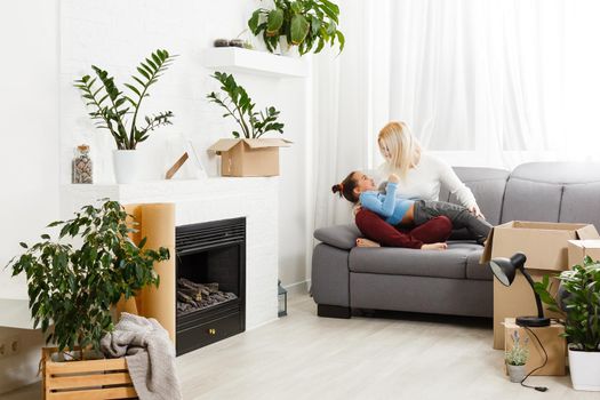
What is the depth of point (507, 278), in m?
3.818
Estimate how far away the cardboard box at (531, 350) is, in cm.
379.1
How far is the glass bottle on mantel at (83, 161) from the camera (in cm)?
391.2
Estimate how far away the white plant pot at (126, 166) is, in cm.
395.9
